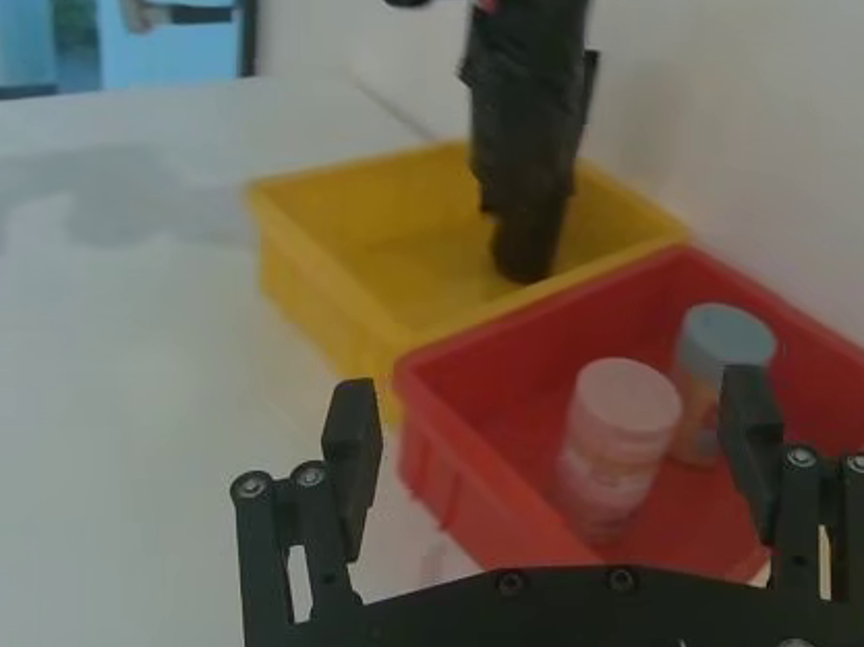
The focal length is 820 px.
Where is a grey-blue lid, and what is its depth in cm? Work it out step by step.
Location: (722, 336)
Opposite edges: (682, 327), (766, 364)
Span in pixels = √((766 - 682)² + (364 - 327)²) = 92 px
Actual span ≈ 4.5 cm
Distance = focal length × actual span / span in pixels = 820 × 4.5 / 92 = 40.1 cm
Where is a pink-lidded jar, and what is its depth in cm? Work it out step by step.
Location: (626, 409)
Opposite edges: (567, 434), (658, 469)
Span in pixels = √((658 - 567)² + (469 - 434)²) = 97 px
Actual span ≈ 4.4 cm
Distance = focal length × actual span / span in pixels = 820 × 4.4 / 97 = 37.2 cm
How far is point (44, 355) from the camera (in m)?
0.44
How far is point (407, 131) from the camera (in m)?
0.73
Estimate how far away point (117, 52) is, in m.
1.54
